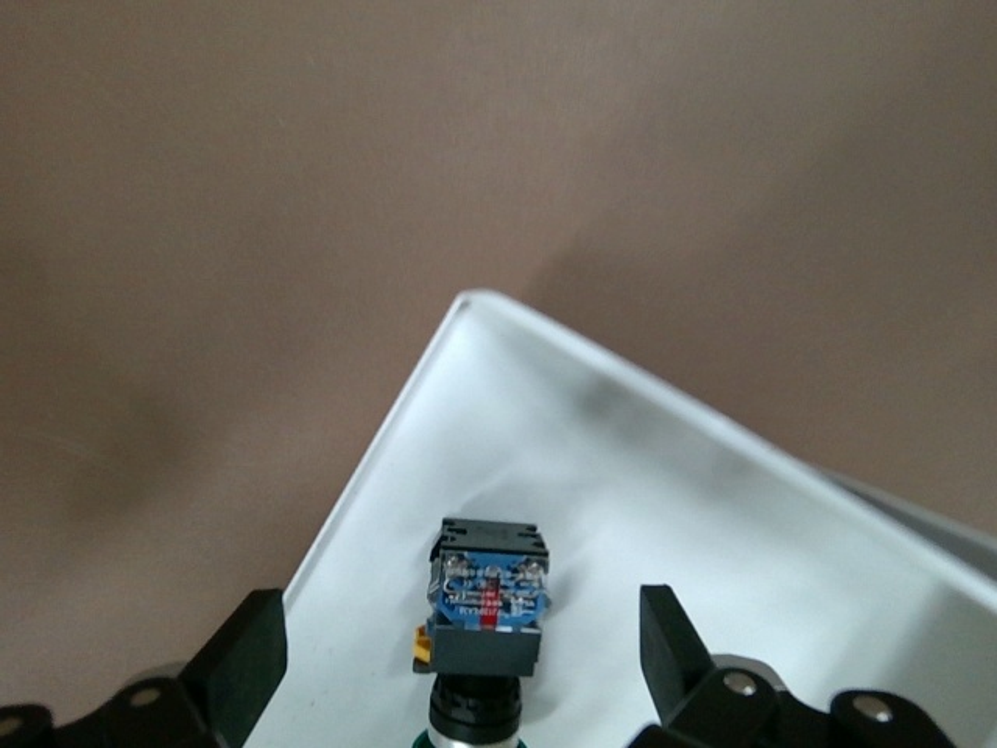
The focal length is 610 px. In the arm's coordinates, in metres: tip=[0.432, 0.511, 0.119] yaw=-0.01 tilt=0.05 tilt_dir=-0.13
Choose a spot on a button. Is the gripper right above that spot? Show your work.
Button: pixel (488, 602)
Spot straight below the gripper: (464, 487)
Offset right in the image ≈ 0.008 m
Offset up in the image ≈ -0.028 m
Image right, in the arm's axes = (cos(yaw), sin(yaw)) = (cos(-0.01), sin(-0.01)) = (1.000, -0.010)
Image up, in the arm's axes = (-sin(yaw), cos(yaw)) = (0.010, 1.000)
Move = offset right · image right + offset up · image up = 0.008 · (1.000, -0.010) + (-0.028) · (0.010, 1.000) = (0.008, -0.028) m
Goal = tip + move = (0.432, 0.511) + (0.008, -0.028) = (0.440, 0.483) m
Length of the move = √(0.008² + (-0.028)²) = 0.029 m
Lined up (within 0.02 m)? 0.029 ≥ 0.02, so no
